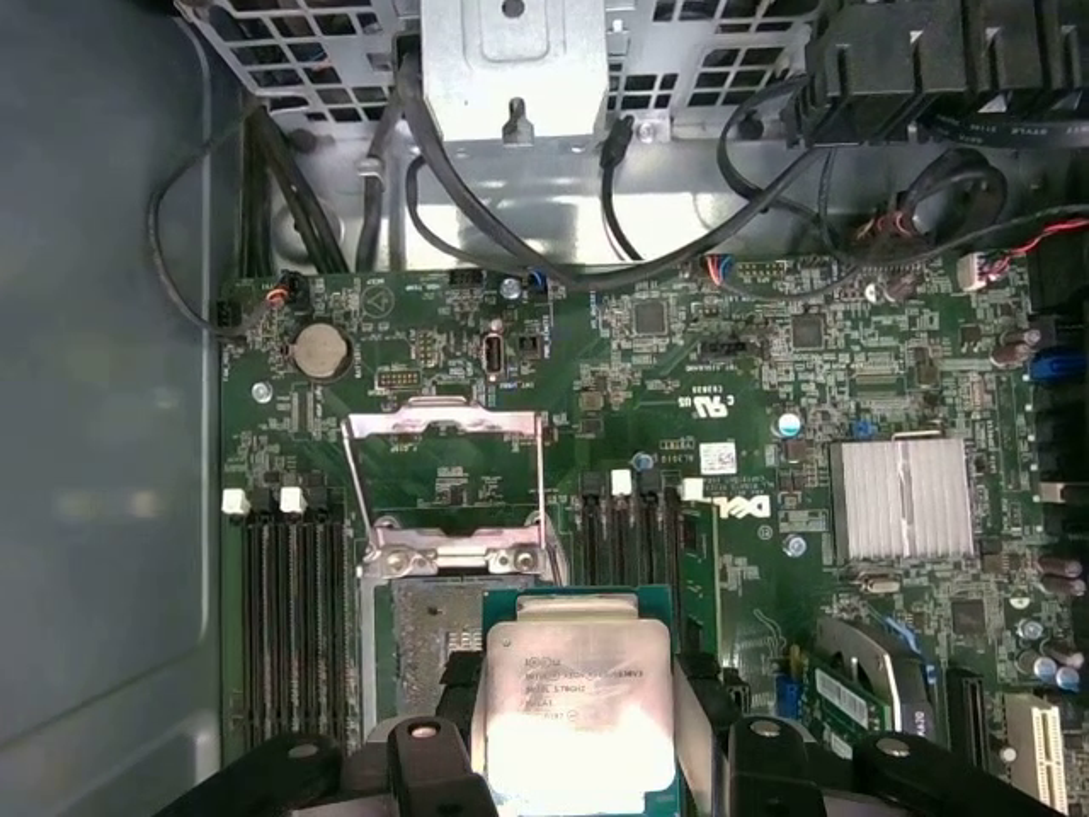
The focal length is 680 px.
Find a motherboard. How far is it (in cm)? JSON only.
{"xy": [735, 443], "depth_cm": 24.8}
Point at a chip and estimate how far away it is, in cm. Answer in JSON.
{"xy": [649, 319], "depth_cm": 25.2}
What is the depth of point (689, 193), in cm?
26.9
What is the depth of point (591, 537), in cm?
24.2
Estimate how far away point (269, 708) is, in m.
0.242
